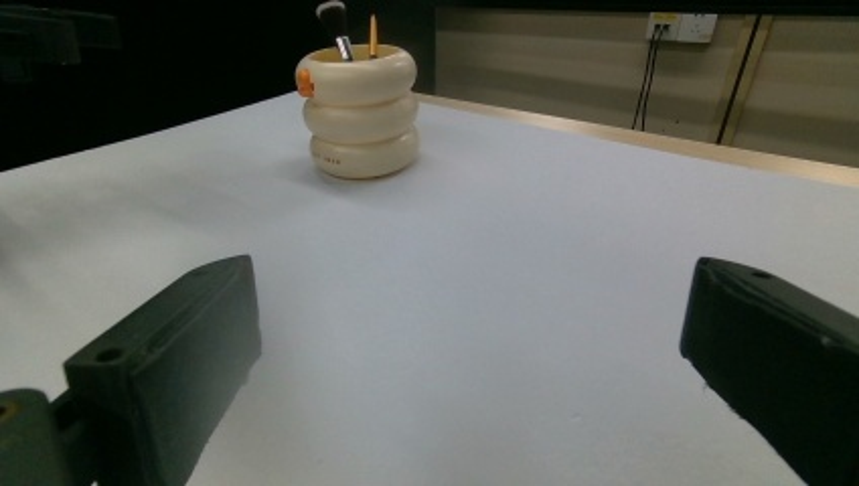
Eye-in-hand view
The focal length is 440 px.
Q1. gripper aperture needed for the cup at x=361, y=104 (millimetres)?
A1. about 94 mm

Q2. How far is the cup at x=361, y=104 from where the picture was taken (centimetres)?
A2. about 35.2 cm

